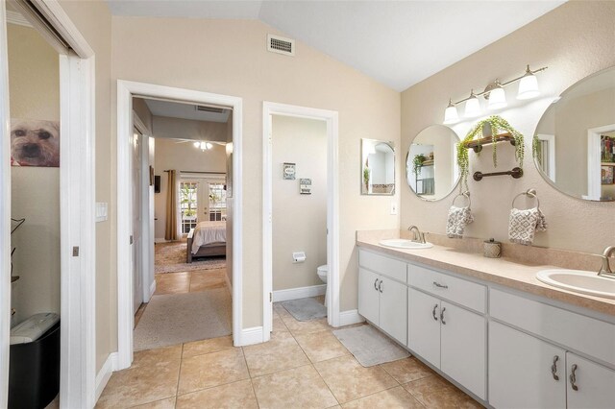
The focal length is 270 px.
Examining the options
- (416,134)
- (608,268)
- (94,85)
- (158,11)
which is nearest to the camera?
(608,268)

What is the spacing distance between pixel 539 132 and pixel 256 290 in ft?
7.90

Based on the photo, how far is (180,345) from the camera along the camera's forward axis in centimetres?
236

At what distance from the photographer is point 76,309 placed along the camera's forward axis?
5.15ft

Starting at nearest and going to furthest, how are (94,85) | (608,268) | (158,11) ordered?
(608,268)
(94,85)
(158,11)

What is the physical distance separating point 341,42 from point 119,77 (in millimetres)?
1811

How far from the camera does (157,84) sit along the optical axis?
2094mm

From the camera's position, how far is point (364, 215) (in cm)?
279

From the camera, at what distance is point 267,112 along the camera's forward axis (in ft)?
7.86

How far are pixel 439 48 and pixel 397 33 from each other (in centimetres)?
39

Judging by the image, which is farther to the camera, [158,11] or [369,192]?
[369,192]

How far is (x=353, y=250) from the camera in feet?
9.04

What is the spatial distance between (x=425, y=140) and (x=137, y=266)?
11.0 feet

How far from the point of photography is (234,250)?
2.30 m

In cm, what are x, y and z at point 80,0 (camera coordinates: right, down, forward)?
(-126, -113, 150)

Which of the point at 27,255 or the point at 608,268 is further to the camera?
the point at 27,255

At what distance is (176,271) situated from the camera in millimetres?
4785

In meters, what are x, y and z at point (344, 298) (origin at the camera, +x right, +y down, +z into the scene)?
(0.37, 0.95, 2.73)

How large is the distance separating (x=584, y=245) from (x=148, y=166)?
4.04 metres

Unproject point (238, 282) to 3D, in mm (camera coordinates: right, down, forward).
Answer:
(-587, 669, 2311)

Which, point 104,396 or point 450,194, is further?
point 450,194

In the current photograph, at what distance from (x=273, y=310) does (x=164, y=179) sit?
21.5 ft

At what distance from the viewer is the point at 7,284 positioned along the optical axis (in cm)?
93
